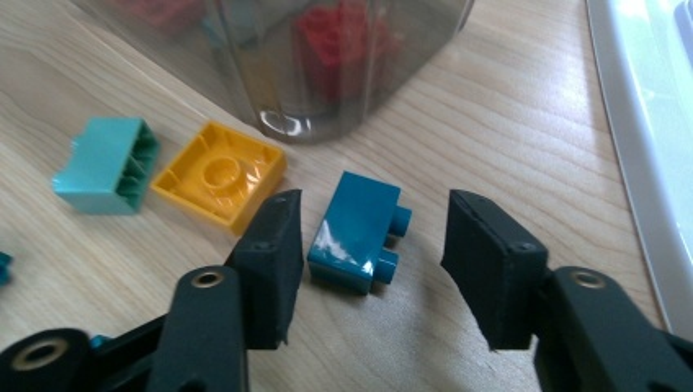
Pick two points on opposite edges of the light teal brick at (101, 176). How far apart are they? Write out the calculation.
Actual size ≈ 3.5 cm
Opposite edges: (88, 213), (124, 118)
Apparent size = √((124 − 88)² + (213 − 118)²) = 102 px
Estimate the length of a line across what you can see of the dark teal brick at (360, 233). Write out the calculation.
Actual size ≈ 3.4 cm
Opposite edges: (343, 286), (378, 181)
Apparent size = √((378 − 343)² + (286 − 181)²) = 111 px
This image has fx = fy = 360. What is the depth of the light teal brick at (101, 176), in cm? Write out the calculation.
Distance from the camera = focal length × actual size / apparent size = 360 × 3.5 / 102 = 12.4 cm
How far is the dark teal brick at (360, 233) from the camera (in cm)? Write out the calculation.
Distance from the camera = focal length × actual size / apparent size = 360 × 3.4 / 111 = 11.0 cm
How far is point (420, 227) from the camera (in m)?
0.12
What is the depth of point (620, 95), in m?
0.14
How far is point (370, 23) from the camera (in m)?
0.10
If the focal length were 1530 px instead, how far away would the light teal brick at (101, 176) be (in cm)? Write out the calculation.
Distance from the camera = focal length × actual size / apparent size = 1530 × 3.5 / 102 = 52.5 cm
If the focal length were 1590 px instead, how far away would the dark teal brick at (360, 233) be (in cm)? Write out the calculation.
Distance from the camera = focal length × actual size / apparent size = 1590 × 3.4 / 111 = 48.7 cm
